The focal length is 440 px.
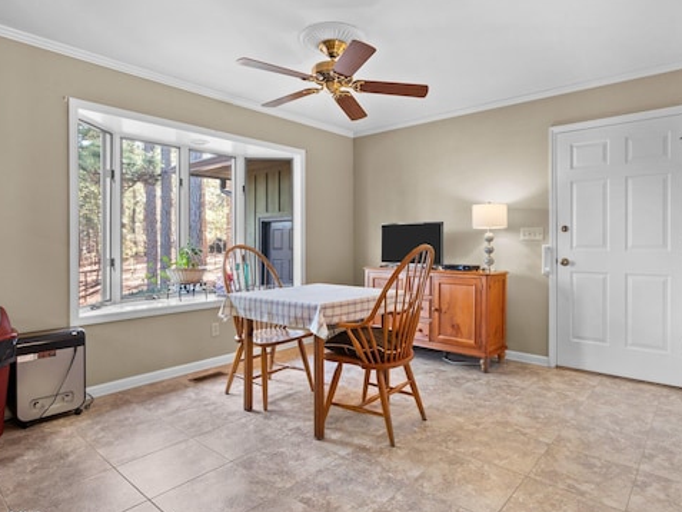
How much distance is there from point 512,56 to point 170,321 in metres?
3.33

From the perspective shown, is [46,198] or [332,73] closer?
[332,73]

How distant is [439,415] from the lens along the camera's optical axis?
110 inches

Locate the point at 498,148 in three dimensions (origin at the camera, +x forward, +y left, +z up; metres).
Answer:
(4.05, -1.49, 1.02)

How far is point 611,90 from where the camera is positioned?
3.41m

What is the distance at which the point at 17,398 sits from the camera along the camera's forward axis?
2.74 metres

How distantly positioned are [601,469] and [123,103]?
384cm

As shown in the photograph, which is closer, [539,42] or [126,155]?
[539,42]

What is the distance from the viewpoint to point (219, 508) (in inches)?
75.2

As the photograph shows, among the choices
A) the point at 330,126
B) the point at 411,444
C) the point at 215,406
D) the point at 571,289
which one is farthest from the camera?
the point at 330,126

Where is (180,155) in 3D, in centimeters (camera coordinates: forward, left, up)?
(413, 145, 93)

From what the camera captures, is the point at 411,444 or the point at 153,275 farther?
the point at 153,275

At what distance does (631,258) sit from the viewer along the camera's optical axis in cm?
333

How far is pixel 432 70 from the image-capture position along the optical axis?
3354mm

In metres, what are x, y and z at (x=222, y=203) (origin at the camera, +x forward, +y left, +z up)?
(4.44, 1.16, 0.52)

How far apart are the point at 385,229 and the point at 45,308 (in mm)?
2918

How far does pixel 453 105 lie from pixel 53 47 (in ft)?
10.5

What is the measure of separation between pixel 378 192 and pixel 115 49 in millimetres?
2839

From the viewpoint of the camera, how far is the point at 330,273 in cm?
504

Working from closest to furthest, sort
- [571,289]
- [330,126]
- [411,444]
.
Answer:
[411,444], [571,289], [330,126]

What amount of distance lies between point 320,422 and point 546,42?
280 cm

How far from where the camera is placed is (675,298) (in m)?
3.15

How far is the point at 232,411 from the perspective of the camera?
296 cm
